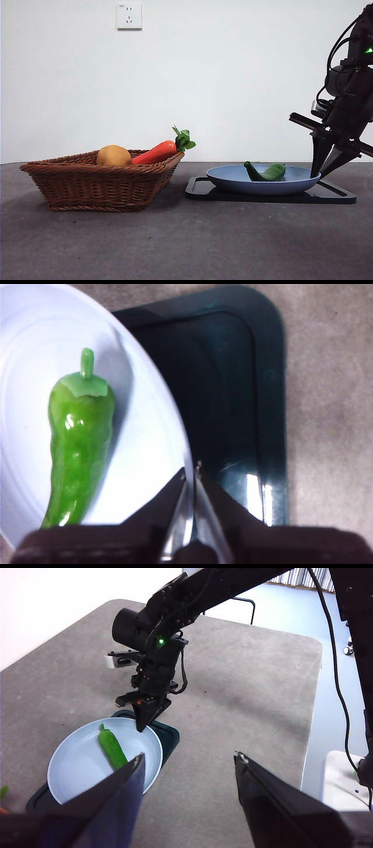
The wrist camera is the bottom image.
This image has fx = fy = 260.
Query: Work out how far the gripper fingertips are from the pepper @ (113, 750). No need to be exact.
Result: approx. 16 in
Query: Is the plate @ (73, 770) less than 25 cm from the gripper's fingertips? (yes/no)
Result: no
